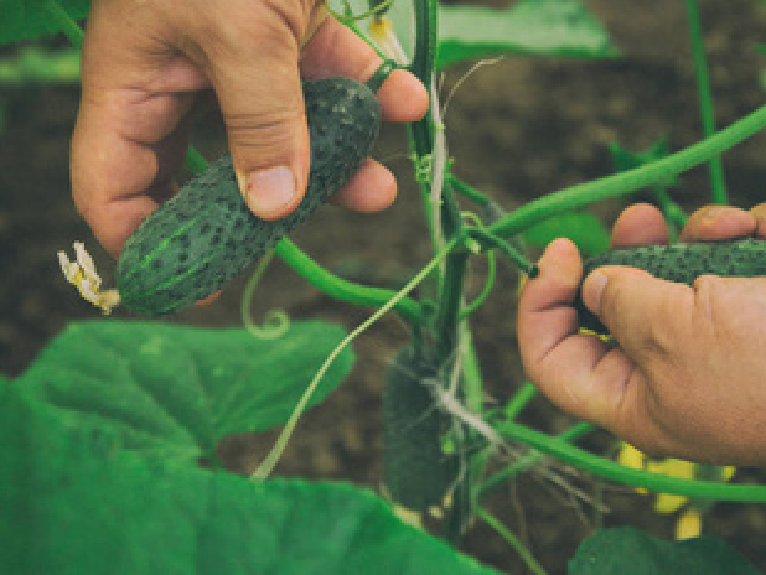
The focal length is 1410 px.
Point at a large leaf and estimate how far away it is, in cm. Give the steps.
Location: (182, 380)
Edge pixels: (21, 385), (345, 375)
Apparent span = √((345 - 21)² + (385 - 375)²) = 324 px
Actual span ≈ 13.3 cm
Distance from the camera = focal length · actual span / apparent span = 1410 · 13.3 / 324 = 57.9 cm
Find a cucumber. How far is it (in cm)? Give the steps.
Location: (226, 219)
Edge pixels: (122, 301), (378, 102)
Apparent span = √((378 - 122)² + (301 - 102)²) = 324 px
Actual span ≈ 9.4 cm
Distance from the camera = focal length · actual span / apparent span = 1410 · 9.4 / 324 = 40.9 cm
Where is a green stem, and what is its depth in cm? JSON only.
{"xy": [722, 137], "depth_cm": 46.4}
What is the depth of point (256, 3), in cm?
41.0
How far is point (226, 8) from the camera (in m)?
0.408
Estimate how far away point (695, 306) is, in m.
0.433
